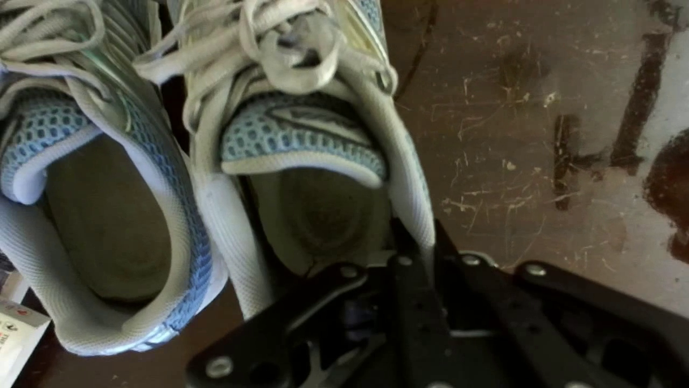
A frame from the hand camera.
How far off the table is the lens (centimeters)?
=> Approx. 27.3 cm
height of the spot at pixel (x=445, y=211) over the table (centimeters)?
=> Approx. 0.0 cm
